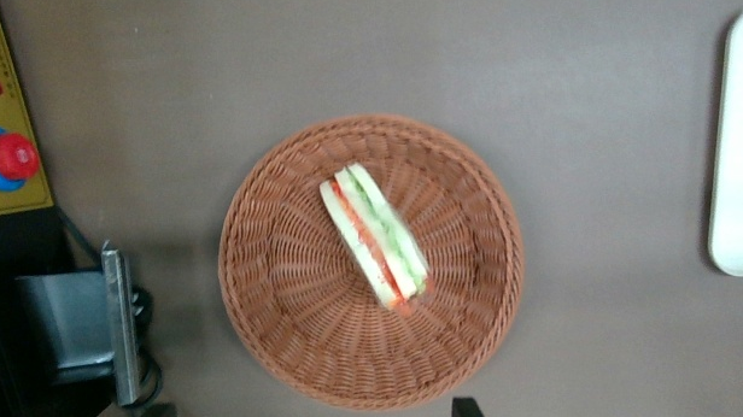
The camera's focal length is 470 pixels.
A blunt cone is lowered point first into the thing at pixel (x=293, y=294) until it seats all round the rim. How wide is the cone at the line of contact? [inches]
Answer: 10.8 in
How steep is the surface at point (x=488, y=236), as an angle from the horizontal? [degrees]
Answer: 64°
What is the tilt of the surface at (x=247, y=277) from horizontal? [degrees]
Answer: 58°
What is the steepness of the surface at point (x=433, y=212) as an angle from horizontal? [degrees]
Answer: 8°
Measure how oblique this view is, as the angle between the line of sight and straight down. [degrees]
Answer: 7°
